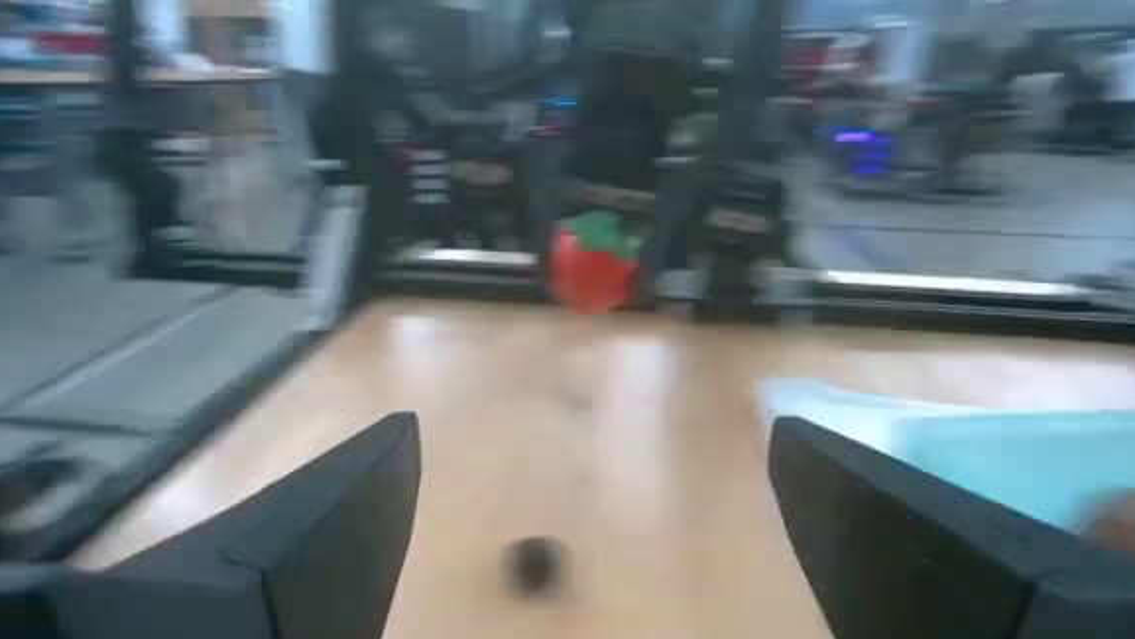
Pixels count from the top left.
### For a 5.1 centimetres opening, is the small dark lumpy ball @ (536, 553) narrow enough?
yes

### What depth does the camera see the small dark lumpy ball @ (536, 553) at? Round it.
28 centimetres

